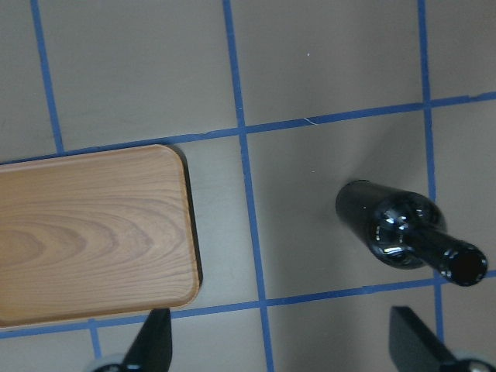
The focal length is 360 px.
### Report the horizontal and vertical correction that brings the gripper in line with the bottle at x=400, y=225.
A) right 11.8 cm and up 0.7 cm B) left 11.8 cm and up 0.7 cm
A

### Looking down the gripper's axis, how far ahead of the tips is the bottle at x=400, y=225?
A) 15.7 cm B) 25.1 cm
A

